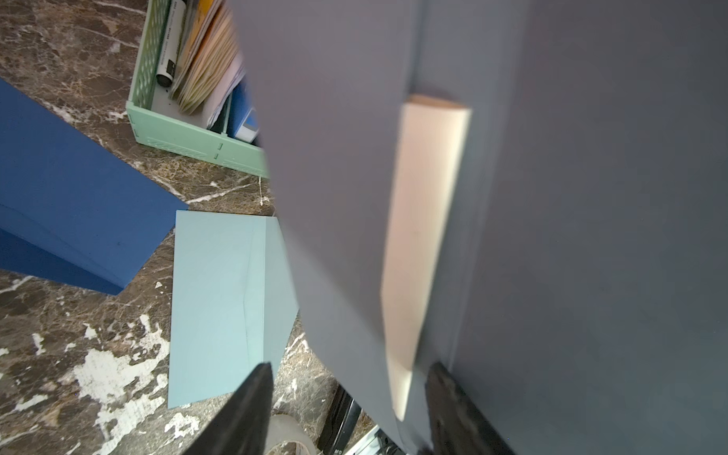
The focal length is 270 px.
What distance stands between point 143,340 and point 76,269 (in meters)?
0.098

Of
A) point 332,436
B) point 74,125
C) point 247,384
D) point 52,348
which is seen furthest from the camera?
point 332,436

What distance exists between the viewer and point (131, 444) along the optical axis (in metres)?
0.279

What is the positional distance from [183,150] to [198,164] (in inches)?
1.14

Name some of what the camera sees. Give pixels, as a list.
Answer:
- letter paper (425, 237)
- grey envelope (596, 237)

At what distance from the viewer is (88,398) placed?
0.261 metres

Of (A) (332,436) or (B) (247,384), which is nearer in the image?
(B) (247,384)

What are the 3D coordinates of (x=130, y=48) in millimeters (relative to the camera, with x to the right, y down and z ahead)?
(-279, -201, 302)

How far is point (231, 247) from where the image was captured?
13.86 inches

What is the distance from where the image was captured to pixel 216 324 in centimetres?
33.5

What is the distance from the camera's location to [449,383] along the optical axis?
8.3cm

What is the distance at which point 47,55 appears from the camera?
0.260m

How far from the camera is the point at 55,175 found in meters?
0.257

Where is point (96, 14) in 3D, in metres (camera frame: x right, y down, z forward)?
(-0.306, -0.228, 0.285)

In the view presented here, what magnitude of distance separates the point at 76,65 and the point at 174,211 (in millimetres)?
173

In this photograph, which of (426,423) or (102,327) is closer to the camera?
(426,423)

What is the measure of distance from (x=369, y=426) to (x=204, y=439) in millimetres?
499

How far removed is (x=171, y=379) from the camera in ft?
0.993
